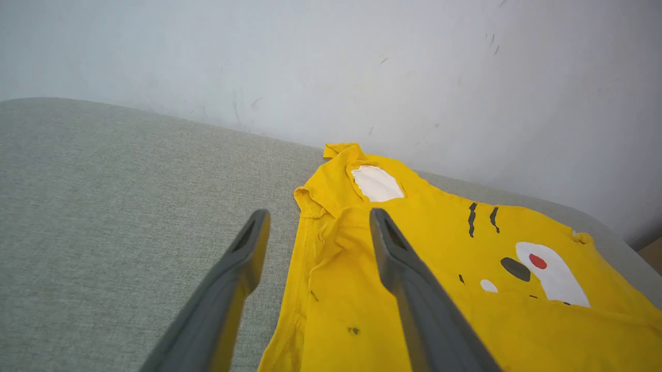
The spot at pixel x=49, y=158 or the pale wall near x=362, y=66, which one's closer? the spot at pixel x=49, y=158
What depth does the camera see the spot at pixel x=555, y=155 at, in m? 0.561 metres
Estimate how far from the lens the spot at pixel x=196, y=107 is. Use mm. 482 millimetres
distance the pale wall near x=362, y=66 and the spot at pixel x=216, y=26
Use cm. 24.4 centimetres
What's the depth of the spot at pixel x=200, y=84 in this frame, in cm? 45.5 centimetres
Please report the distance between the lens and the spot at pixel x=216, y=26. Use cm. 39.4 centimetres
